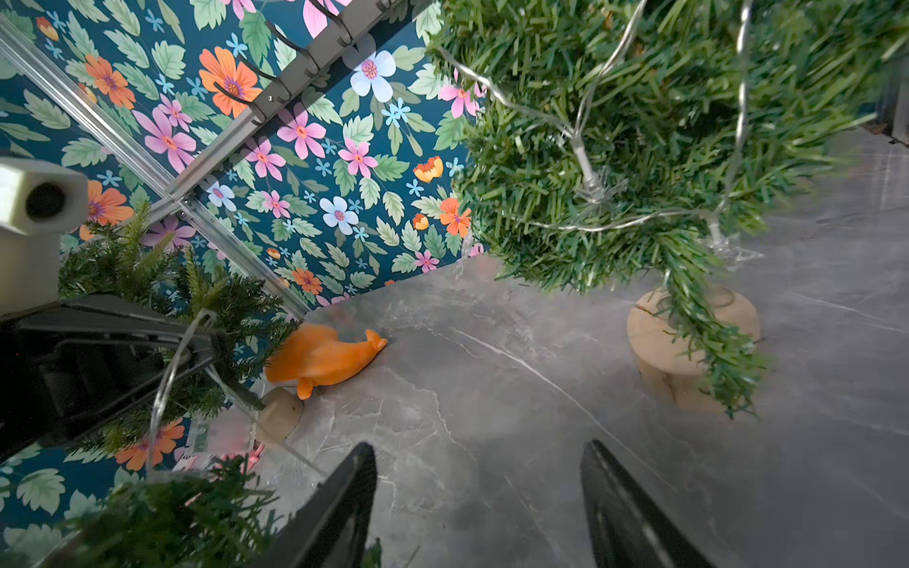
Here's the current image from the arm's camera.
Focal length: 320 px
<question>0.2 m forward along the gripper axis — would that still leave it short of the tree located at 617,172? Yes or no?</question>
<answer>no</answer>
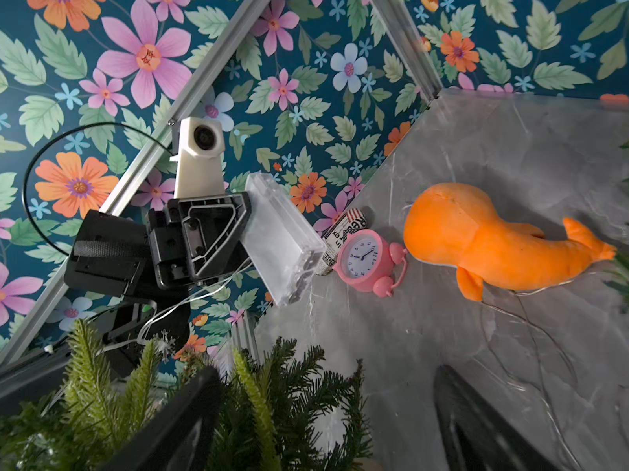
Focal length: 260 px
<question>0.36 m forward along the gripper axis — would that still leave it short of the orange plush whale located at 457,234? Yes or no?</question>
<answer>no</answer>
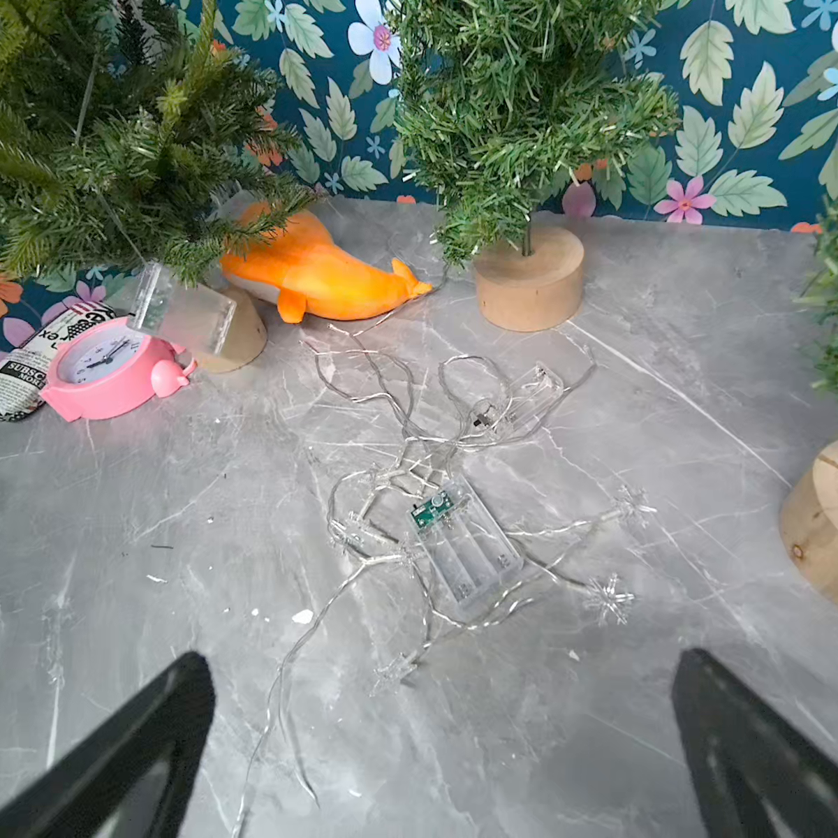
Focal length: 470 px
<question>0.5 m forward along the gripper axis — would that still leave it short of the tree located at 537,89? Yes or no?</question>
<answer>no</answer>
